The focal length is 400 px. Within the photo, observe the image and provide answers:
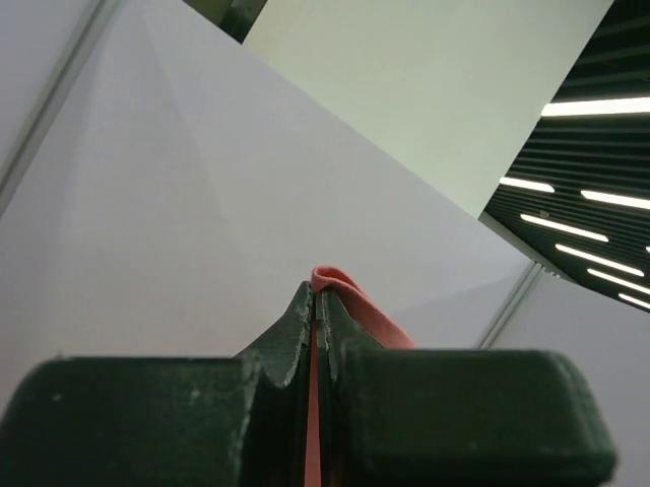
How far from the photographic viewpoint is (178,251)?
84.7 centimetres

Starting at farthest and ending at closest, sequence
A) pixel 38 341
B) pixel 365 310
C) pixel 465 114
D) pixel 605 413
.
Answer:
pixel 465 114 > pixel 605 413 > pixel 38 341 > pixel 365 310

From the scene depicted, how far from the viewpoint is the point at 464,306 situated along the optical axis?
3.654 ft

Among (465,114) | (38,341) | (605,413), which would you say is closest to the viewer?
(38,341)

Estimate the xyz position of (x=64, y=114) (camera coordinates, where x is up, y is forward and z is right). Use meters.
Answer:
(0.241, 0.722, -0.479)

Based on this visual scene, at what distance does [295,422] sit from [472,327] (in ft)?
3.909

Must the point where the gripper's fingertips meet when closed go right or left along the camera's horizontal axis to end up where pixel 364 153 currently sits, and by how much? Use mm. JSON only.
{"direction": "right", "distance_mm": 90}

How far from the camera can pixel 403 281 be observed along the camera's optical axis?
40.67 inches

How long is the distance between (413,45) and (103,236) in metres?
1.020

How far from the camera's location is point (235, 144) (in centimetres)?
82.4

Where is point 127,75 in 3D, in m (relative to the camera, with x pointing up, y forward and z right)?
(0.318, 0.736, -0.370)

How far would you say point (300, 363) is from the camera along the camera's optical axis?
79 millimetres

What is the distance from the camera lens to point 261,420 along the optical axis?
0.040 m

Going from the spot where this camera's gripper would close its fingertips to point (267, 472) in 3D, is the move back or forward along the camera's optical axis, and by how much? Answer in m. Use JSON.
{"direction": "back", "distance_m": 0.103}

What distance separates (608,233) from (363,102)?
241.0cm

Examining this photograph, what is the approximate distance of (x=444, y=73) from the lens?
126.3 cm

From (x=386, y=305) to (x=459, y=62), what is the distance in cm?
82.5

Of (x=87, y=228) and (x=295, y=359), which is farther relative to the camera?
(x=87, y=228)

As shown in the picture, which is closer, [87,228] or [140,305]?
[87,228]

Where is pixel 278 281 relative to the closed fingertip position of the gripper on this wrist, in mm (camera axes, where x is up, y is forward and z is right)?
(-65, 783, -107)

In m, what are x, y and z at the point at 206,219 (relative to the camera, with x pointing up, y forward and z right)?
(0.055, 0.847, -0.254)

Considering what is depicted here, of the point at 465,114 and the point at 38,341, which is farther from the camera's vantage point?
the point at 465,114

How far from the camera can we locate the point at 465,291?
1100 mm

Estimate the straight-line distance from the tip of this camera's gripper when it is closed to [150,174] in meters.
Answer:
0.748

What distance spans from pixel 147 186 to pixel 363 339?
2.640 ft

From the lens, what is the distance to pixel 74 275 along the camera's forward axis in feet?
2.614

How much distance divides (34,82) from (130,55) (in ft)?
0.548
